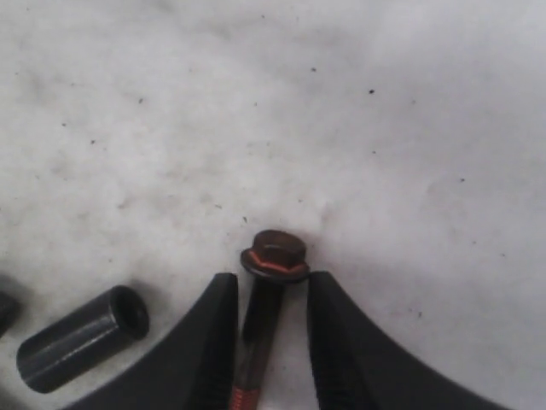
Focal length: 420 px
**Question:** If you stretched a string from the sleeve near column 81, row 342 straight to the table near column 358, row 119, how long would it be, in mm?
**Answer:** ~105 mm

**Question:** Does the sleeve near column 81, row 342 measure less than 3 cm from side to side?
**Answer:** yes

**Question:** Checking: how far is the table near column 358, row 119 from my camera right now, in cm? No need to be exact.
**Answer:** Close to 13 cm.

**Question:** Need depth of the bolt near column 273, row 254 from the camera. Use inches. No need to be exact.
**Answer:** The camera is 5 in from the bolt near column 273, row 254.

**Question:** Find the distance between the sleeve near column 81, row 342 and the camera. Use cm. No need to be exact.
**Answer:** Around 12 cm.

